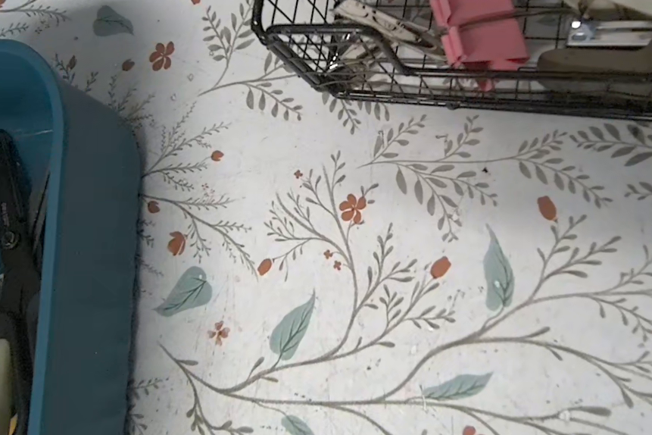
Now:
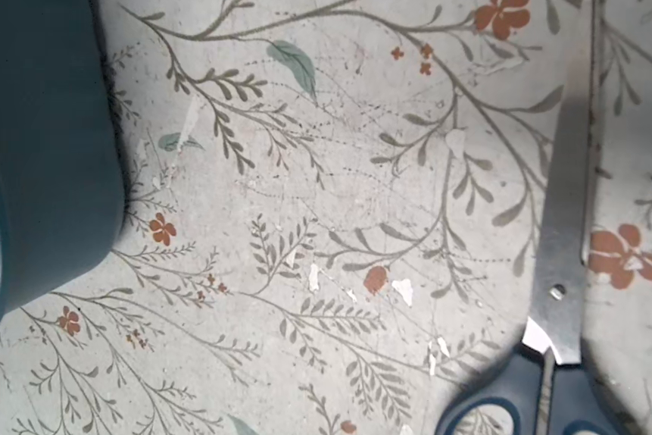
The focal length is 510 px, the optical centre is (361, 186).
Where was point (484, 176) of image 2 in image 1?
out of view
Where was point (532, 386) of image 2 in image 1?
out of view
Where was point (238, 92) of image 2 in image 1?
out of view
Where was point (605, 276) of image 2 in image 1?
out of view
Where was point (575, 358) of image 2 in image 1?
out of view
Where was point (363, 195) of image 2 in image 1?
out of view
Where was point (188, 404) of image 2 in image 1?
out of view
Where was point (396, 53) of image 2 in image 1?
out of view
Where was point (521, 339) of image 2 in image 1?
out of view
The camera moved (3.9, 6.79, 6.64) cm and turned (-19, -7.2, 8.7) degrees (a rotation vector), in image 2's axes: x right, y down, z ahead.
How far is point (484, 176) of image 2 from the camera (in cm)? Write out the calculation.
Same point in image 1: out of view, so can't triangulate
Estimated depth ≈ 16.5 cm
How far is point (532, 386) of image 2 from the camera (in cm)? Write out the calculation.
Same point in image 1: out of view, so can't triangulate
Estimated depth ≈ 16.0 cm
